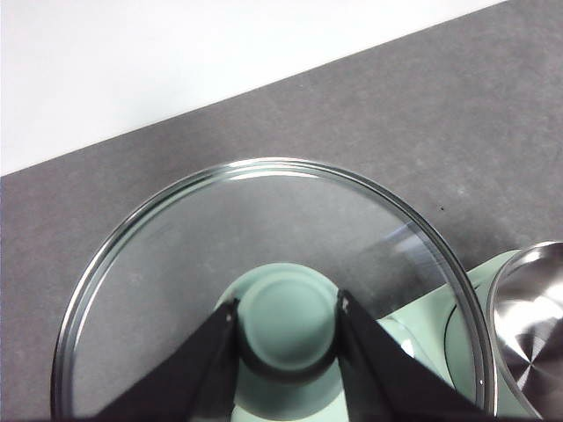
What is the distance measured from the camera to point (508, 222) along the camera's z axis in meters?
0.49

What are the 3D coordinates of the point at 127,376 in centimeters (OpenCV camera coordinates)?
(-15.6, 16.1, 39.1)

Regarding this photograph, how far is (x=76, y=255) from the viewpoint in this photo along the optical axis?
45.4cm

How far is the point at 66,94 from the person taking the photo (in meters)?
0.45

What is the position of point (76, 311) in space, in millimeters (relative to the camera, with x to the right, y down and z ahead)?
(-78, 37, 148)

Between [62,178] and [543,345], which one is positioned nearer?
[543,345]

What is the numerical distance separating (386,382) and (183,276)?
36.2 centimetres

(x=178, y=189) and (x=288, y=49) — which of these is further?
(x=288, y=49)

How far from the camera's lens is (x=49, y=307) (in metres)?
0.42

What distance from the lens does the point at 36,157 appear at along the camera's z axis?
50.4cm

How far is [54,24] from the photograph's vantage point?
38.5 cm

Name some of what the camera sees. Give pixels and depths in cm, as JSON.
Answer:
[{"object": "lid", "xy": [264, 289], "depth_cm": 11.0}, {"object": "mint-green knob", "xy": [287, 321], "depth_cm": 10.6}]

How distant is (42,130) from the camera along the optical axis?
47.6 centimetres

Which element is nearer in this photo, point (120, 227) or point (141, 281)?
point (120, 227)

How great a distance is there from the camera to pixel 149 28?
437 mm

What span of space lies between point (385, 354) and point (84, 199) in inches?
19.25

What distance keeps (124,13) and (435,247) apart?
39.8 cm

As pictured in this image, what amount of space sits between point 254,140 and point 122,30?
201 mm
